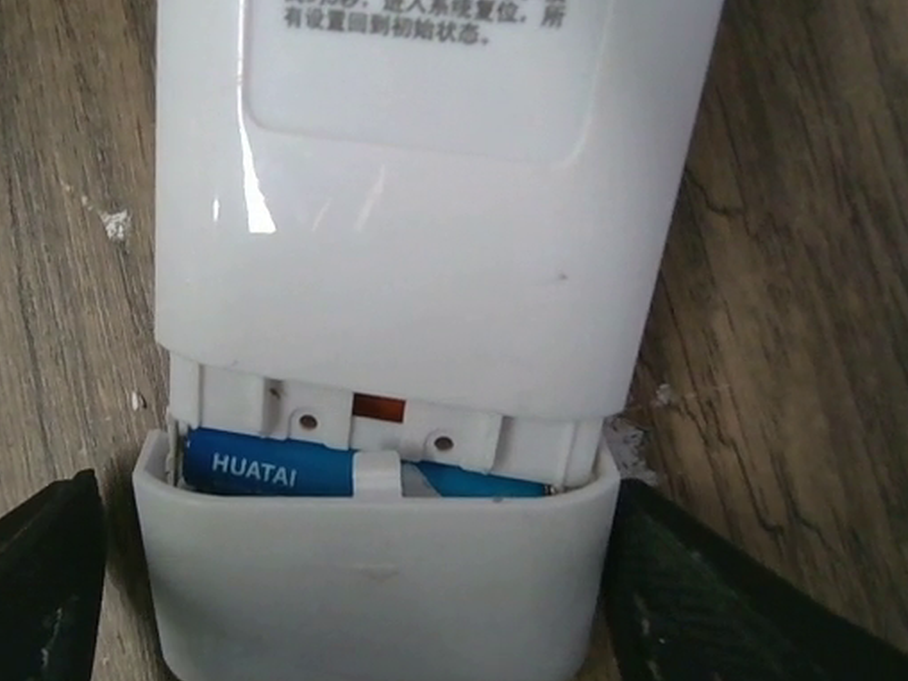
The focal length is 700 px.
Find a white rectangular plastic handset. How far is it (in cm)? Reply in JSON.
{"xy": [435, 49], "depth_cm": 6.3}
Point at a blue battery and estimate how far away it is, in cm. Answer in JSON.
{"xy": [224, 463], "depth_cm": 8.2}
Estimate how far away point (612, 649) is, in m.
0.096
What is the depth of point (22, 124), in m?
0.109
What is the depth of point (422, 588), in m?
0.077
